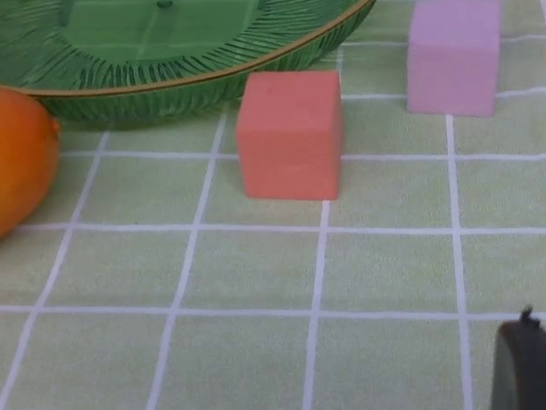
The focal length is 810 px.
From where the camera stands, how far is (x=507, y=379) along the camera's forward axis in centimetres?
9.6

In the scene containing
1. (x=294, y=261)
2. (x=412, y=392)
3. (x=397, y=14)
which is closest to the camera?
(x=412, y=392)

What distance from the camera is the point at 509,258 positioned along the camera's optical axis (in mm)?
276

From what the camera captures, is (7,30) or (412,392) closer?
(412,392)

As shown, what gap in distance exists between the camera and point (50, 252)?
11.92 inches

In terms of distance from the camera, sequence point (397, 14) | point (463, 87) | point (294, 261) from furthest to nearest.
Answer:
1. point (397, 14)
2. point (463, 87)
3. point (294, 261)

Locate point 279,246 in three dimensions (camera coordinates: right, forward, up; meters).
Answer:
(0.002, 0.292, -0.015)

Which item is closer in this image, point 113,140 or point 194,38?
point 113,140

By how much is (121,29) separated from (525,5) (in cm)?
19.6

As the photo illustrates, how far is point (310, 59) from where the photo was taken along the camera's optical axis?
336 mm

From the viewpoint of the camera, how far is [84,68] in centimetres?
38.0

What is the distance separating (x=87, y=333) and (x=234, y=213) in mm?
70

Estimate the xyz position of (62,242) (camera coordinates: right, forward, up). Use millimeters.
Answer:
(-79, 306, -14)

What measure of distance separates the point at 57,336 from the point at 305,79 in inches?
4.97

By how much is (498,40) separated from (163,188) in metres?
0.142

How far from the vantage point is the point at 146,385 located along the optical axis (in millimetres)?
258

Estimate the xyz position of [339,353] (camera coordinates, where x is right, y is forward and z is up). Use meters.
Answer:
(0.021, 0.258, -0.047)

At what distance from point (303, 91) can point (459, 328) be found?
102 mm

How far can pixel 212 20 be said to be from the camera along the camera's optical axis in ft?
1.314

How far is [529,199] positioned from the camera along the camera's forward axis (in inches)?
11.55

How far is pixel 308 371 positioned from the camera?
0.254m

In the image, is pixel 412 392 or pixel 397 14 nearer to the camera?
pixel 412 392

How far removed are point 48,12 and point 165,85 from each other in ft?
0.485
